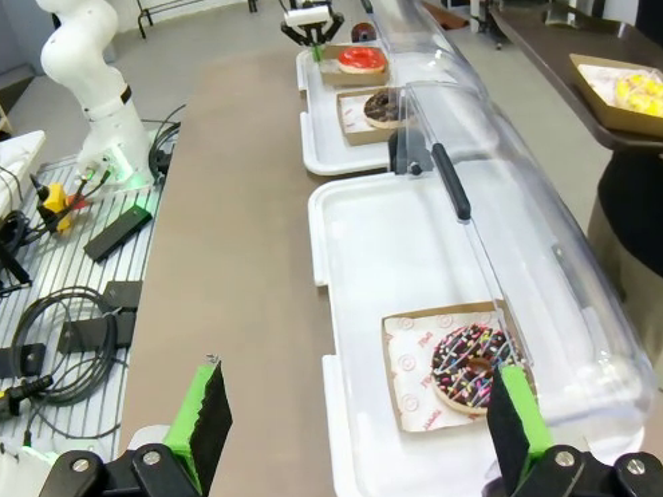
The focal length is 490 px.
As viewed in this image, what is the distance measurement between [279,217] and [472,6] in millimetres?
3009

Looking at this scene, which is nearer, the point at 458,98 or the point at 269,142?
the point at 458,98

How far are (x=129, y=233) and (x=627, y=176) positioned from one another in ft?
2.930

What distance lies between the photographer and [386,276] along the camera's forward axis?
581 millimetres

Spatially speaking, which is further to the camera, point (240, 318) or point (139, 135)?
point (139, 135)

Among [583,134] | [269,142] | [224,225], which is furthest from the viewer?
[583,134]

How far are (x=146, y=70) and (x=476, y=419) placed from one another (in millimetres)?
3532

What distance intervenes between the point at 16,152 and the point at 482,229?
50.43 inches

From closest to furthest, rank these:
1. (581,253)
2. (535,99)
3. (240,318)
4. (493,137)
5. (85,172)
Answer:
(581,253) < (493,137) < (240,318) < (85,172) < (535,99)

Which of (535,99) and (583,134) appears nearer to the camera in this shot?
(583,134)

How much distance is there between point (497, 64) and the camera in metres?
2.764

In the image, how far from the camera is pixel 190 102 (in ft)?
3.168

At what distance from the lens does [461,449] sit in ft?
1.393

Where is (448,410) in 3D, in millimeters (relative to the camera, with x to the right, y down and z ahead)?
(114, 159, 450)

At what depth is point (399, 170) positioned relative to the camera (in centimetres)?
67.0

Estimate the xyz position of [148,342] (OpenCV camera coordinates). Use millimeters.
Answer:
(-227, 116, 565)

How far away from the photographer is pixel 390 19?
707mm

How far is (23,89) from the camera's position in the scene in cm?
371.2

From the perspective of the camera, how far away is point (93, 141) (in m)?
0.985

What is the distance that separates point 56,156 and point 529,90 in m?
2.868

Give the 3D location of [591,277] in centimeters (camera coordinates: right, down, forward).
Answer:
(22.7, 2.6, 38.4)

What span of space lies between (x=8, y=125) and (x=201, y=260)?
344.0cm

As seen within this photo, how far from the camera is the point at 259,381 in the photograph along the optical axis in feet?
1.682
